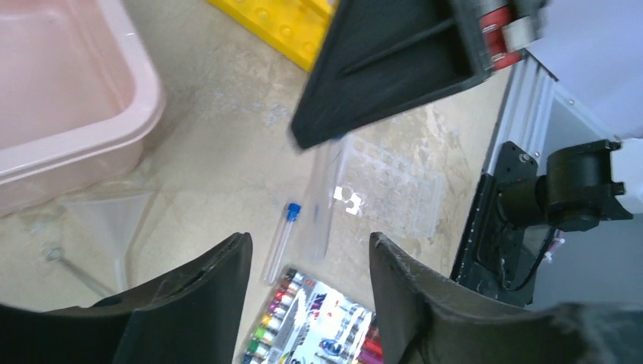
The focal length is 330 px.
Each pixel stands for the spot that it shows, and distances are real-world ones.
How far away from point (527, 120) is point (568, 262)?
0.228 m

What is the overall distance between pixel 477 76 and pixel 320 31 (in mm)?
321

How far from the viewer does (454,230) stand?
1.392 ft

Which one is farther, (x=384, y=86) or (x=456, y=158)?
(x=456, y=158)

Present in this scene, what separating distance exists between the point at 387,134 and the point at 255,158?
172 millimetres

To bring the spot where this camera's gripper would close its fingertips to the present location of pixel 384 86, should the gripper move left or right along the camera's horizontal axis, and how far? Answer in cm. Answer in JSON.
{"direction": "right", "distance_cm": 3.1}

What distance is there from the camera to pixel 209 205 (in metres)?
0.312

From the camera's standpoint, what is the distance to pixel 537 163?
0.508 m

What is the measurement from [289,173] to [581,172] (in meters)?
0.312

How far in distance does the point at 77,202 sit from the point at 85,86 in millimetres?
106

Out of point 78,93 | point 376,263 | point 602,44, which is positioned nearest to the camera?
point 376,263

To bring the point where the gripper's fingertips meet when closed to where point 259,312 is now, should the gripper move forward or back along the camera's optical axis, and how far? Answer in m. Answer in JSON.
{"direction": "forward", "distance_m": 0.159}

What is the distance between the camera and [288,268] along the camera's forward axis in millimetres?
328

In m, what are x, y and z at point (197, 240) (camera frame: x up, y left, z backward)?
(-0.051, 0.120, -0.301)

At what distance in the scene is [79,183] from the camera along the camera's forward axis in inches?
9.49

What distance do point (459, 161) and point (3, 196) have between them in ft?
1.515

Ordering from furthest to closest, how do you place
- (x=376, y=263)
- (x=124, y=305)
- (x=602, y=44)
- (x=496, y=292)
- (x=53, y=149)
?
(x=602, y=44) > (x=496, y=292) > (x=53, y=149) > (x=376, y=263) > (x=124, y=305)

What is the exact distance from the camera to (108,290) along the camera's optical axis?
26.6cm

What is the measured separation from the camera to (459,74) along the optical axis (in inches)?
4.76

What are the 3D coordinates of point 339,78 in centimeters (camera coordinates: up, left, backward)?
(4.4, -0.5, -13.4)

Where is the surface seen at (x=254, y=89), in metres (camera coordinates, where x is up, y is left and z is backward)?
(0.106, 0.079, -0.358)

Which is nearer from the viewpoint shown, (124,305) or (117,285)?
(124,305)

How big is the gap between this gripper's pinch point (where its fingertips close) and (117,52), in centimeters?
14.8

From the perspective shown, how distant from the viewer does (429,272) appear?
96mm

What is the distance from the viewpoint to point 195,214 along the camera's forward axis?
1.003 feet

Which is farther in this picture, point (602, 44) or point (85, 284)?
point (602, 44)

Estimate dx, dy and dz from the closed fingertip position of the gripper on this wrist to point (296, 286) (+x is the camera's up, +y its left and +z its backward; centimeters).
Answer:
(-7.4, 2.1, -16.9)
